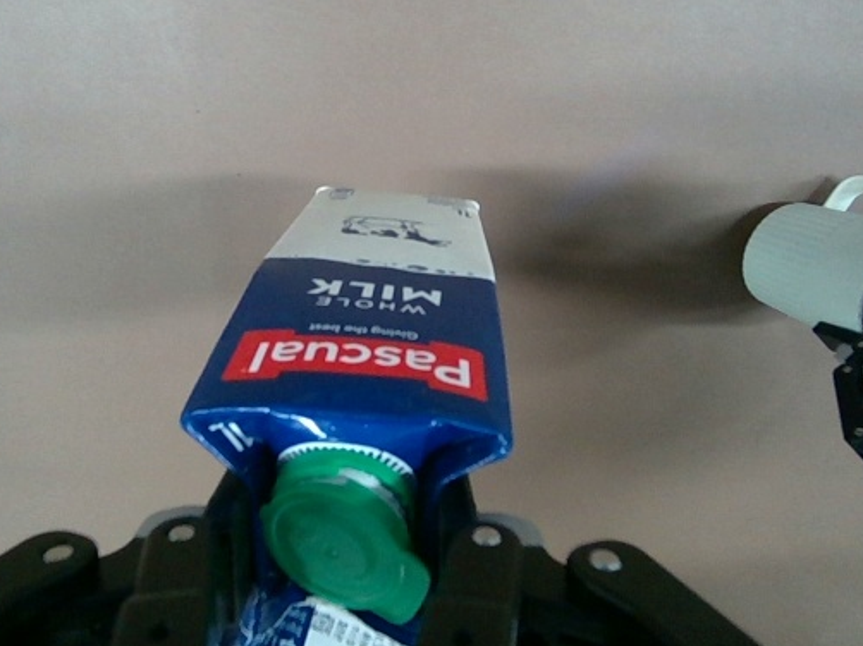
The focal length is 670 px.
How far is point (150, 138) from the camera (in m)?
0.466
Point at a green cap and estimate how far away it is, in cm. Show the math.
Position in the image: (336, 512)
Edges: (272, 496), (409, 546)
Apparent size = √((409 - 272)² + (546 - 496)²) = 146 px
True size ≈ 2.8 cm
Distance = focal length × true size / apparent size = 670 × 2.8 / 146 = 12.8 cm
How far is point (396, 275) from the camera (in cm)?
18.6
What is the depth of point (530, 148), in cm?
46.5
